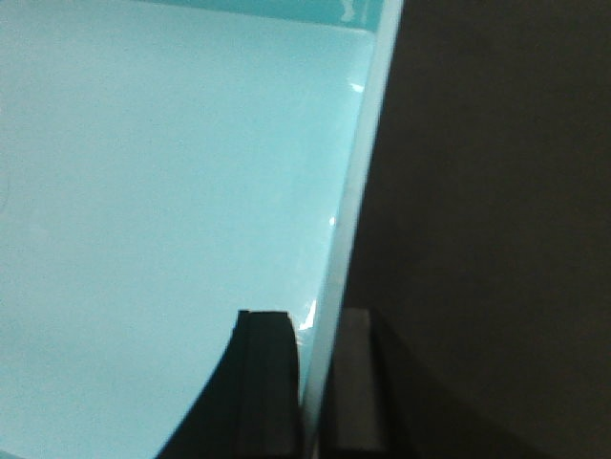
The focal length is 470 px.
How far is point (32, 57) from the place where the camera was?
9.13 inches

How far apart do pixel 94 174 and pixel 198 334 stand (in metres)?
0.087

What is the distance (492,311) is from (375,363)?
0.392m

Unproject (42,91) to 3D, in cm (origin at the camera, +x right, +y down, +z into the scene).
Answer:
(-12.5, -5.9, 22.9)

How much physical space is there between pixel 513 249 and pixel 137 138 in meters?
0.381

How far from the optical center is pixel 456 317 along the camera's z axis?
1.469ft

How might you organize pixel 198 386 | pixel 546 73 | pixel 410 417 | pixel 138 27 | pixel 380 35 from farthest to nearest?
pixel 546 73
pixel 138 27
pixel 198 386
pixel 380 35
pixel 410 417

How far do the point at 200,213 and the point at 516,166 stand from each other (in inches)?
15.96

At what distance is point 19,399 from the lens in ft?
0.682

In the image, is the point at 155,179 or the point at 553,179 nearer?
the point at 155,179

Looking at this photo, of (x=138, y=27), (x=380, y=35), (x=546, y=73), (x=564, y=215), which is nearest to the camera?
(x=380, y=35)

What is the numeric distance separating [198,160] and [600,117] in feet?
1.599

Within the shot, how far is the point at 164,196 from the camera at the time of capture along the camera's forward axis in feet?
0.694

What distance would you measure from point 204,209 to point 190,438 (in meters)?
0.148

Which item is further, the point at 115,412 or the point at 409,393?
the point at 115,412

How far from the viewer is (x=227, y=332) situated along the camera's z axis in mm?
207

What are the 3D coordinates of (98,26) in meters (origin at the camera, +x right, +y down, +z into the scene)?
(-0.098, -0.091, 0.229)

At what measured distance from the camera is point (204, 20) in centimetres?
22.1

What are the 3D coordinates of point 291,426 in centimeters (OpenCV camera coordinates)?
(-0.2, 3.3, 7.3)

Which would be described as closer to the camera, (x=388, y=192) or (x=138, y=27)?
(x=138, y=27)

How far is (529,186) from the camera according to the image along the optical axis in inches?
19.42

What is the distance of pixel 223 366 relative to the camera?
8.8cm

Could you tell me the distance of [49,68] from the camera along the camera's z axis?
229mm
